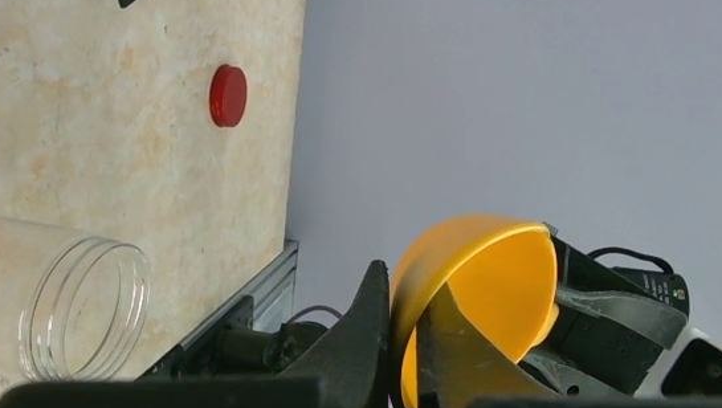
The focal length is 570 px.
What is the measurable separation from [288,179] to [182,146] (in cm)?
34.3

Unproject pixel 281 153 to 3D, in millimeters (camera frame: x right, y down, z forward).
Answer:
(-111, -73, 826)

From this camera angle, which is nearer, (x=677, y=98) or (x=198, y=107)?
(x=198, y=107)

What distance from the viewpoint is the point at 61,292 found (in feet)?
0.739

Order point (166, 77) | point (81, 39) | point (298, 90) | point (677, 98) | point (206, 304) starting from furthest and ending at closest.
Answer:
point (298, 90), point (677, 98), point (206, 304), point (166, 77), point (81, 39)

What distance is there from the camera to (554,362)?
0.966 ft

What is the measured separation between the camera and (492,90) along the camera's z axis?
2.785 feet

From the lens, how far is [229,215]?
2.225 ft

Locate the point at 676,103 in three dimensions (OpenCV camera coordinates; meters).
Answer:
(0.457, -0.145, 0.791)

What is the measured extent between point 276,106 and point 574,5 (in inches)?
17.61

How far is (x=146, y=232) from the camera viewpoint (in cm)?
50.2

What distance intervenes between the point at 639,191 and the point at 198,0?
66.0 cm

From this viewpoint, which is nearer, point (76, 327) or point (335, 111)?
point (76, 327)

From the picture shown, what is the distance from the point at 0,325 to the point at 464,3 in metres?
0.754

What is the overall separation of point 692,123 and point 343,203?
0.541 meters

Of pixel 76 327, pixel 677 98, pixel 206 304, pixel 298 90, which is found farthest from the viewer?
pixel 298 90

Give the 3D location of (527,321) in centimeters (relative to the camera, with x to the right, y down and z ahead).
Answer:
(4.5, 3.1, 15.0)

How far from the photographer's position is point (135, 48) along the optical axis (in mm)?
442

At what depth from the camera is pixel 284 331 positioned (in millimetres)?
656

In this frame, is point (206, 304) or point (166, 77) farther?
point (206, 304)

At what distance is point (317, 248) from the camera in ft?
3.178

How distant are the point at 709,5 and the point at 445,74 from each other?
0.381 meters

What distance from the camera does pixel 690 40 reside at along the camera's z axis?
77.0cm
